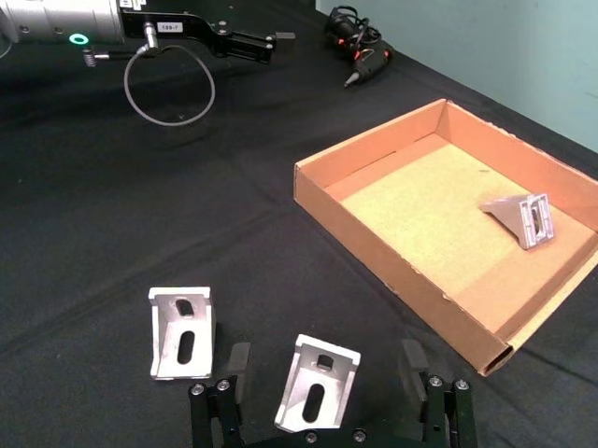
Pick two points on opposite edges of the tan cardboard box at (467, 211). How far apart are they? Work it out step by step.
Physical span ~ 20.4 cm
Edges: (377, 126), (563, 301)
Apparent span = sqrt((563 - 377)**2 + (301 - 126)**2) = 255 px
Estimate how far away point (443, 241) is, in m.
0.306
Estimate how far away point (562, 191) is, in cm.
33.5
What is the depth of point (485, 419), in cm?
21.7
